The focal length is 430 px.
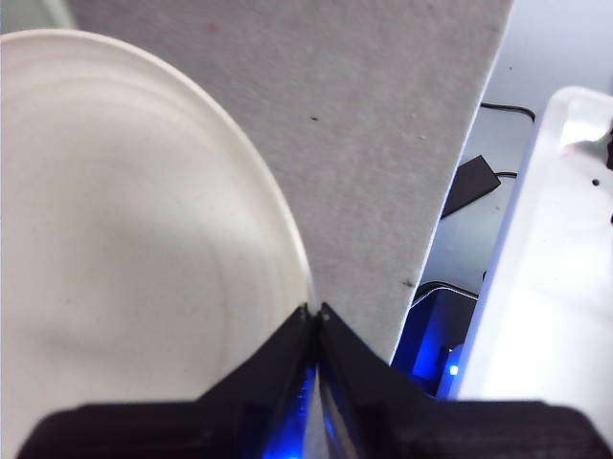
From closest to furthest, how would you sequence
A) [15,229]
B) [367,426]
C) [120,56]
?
[367,426] < [120,56] < [15,229]

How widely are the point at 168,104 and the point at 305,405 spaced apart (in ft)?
0.350

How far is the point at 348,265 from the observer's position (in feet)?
1.134

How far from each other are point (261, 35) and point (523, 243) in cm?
29.1

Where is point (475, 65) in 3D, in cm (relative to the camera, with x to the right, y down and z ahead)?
(14.3, -14.6, 38.7)

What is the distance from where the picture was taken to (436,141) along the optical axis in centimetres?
37.0

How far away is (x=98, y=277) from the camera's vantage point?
169 mm

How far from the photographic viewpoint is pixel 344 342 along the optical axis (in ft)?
0.336

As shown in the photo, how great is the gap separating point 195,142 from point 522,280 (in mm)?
295

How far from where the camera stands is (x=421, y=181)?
361mm

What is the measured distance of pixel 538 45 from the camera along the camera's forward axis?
3.912 feet

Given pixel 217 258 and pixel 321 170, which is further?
pixel 321 170

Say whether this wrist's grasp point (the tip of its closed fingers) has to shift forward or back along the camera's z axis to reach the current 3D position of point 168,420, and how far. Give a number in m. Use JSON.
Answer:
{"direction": "back", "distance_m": 0.078}

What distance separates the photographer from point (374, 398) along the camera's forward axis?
79 mm

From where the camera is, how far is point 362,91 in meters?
0.384

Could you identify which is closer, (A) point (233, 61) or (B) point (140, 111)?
(B) point (140, 111)

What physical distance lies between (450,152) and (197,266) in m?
0.271

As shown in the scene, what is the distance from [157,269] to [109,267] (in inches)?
0.78

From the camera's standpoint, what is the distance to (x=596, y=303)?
343 mm

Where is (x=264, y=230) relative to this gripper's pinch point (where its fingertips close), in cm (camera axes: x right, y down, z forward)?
(-1.7, -2.7, 1.9)

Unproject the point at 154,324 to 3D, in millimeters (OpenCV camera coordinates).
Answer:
(-61, 36, 166)

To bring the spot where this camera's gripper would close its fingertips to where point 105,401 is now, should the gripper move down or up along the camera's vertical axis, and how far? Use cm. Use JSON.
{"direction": "down", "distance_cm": 3.9}

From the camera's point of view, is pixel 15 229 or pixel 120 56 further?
pixel 15 229

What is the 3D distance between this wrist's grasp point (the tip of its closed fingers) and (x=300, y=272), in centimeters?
1.6

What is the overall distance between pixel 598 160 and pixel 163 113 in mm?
366

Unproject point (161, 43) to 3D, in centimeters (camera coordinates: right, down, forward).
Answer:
(-14.0, -17.2, 40.1)

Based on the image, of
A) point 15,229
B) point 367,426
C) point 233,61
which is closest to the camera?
point 367,426
